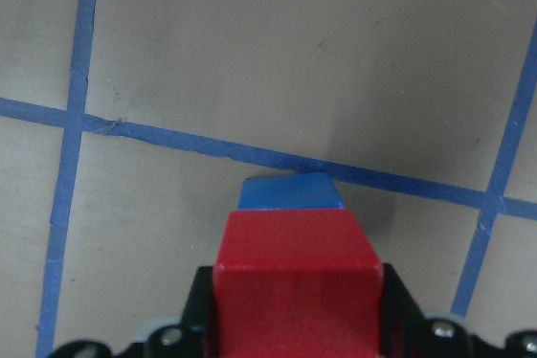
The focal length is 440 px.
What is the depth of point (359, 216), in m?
0.251
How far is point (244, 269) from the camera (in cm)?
12.5
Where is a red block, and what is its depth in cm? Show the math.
Position in the image: (298, 272)
Edge pixels: (213, 283), (382, 283)
Size in pixels = 382 - 213 = 169 px
Physical size ≈ 4.8 cm
Distance = focal length · physical size / size in pixels = 440 · 4.8 / 169 = 12.5 cm
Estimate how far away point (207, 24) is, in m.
0.234
